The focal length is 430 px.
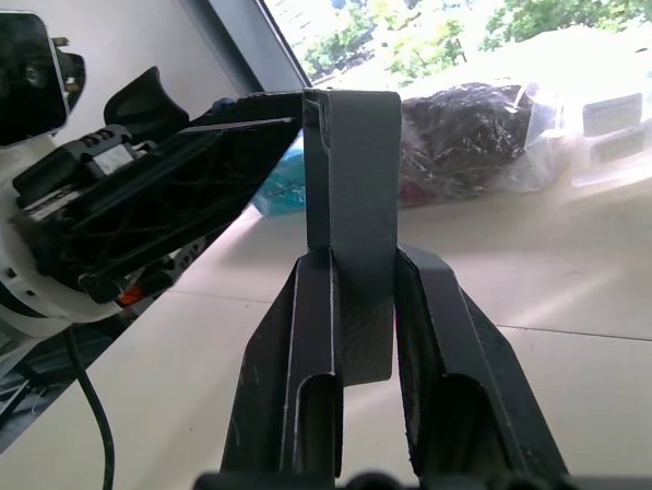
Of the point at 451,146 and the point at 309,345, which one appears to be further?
the point at 451,146

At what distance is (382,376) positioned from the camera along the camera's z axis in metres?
0.10

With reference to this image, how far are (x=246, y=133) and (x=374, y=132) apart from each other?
1.68 inches

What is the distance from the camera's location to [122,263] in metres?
0.14

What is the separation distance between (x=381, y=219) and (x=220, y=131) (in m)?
0.05

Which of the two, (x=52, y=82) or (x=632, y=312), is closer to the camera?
(x=52, y=82)

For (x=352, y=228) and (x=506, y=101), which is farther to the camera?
(x=506, y=101)

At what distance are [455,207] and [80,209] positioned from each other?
0.35m

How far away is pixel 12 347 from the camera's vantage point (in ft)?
0.53

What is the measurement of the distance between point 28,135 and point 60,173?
18mm

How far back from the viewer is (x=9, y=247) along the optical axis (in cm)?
13.9

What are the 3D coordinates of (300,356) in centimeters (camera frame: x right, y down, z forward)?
(-0.4, 1.6, 6.3)

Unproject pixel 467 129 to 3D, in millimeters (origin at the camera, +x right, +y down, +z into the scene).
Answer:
(131, -107, 393)

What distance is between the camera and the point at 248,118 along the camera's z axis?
12.2 cm

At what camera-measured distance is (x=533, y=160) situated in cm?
38.1

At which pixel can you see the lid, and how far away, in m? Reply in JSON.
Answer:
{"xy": [354, 150], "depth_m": 0.092}

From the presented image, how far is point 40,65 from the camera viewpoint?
0.14 metres

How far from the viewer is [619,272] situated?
0.931 ft
